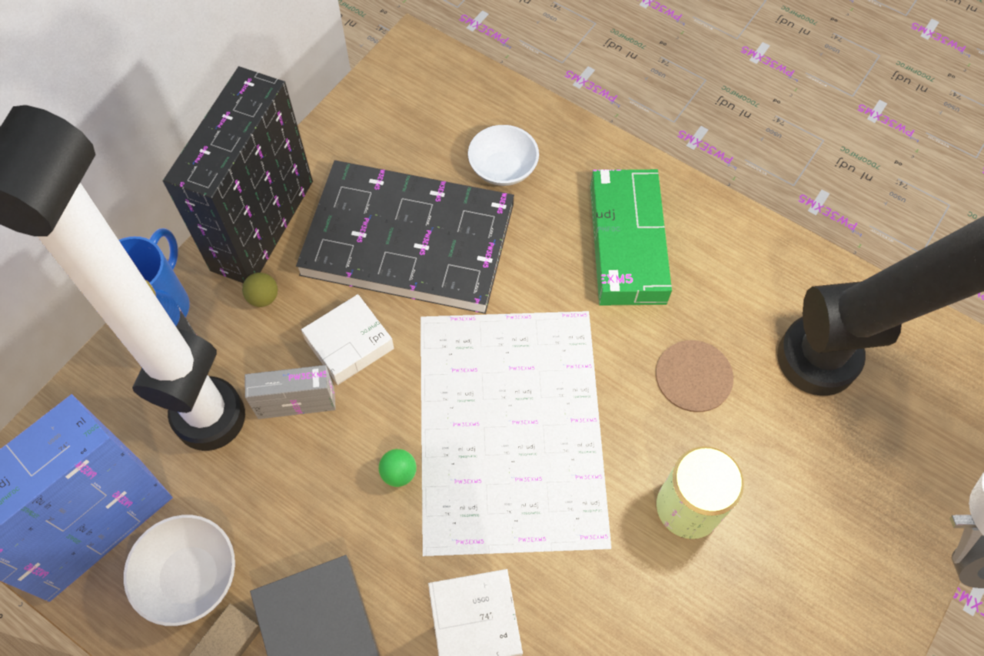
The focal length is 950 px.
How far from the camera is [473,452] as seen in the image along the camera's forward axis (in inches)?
43.61

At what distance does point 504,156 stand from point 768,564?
2.032 feet

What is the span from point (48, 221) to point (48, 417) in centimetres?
31.6

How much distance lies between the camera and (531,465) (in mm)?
1101

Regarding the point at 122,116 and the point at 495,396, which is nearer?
the point at 495,396

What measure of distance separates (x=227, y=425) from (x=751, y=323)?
643 mm

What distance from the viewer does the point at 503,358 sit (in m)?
1.161

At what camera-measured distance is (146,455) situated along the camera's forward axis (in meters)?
1.103

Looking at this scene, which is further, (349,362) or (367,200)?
(367,200)

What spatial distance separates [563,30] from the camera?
2578mm

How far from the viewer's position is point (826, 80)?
2511 mm

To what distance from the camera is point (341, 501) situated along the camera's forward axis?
3.547ft

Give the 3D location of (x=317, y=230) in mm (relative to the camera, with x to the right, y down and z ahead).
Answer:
(-222, -125, 1209)

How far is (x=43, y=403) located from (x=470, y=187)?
1.916 feet

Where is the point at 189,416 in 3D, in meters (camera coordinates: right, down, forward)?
(-0.334, 0.098, 1.050)

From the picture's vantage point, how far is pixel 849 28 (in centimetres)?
259.0

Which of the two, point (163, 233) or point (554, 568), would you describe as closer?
point (554, 568)
